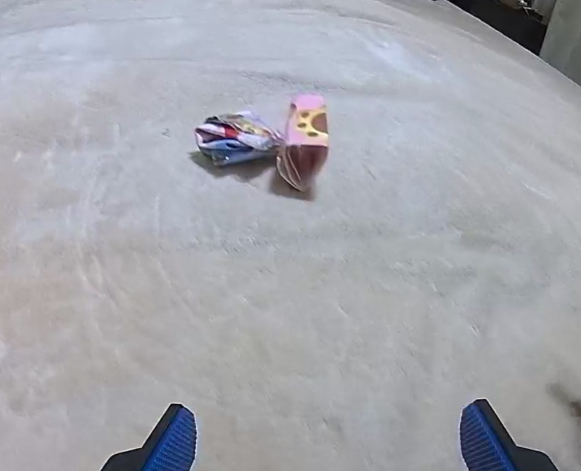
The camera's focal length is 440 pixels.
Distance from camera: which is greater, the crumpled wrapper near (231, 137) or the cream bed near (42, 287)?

the crumpled wrapper

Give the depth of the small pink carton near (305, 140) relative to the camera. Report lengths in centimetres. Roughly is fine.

approx. 26 centimeters

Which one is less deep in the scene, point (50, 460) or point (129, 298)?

point (50, 460)

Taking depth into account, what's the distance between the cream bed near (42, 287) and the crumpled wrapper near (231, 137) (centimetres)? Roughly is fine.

approx. 15 centimeters

